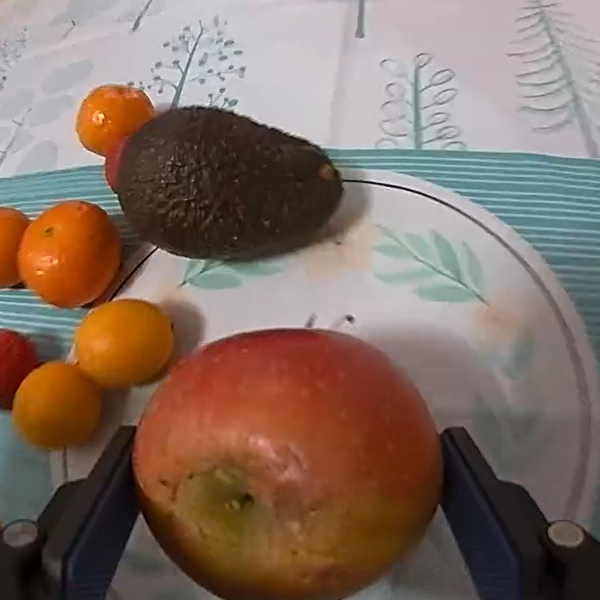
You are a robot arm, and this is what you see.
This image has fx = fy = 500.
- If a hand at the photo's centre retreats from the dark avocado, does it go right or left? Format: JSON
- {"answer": "right"}
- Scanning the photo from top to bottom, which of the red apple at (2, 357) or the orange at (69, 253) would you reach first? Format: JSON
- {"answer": "the orange"}
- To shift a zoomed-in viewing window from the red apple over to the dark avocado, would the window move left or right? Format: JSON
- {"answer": "right"}
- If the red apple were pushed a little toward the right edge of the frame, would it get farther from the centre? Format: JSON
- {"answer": "no"}
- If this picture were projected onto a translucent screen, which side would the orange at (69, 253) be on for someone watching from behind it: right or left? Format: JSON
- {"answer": "right"}
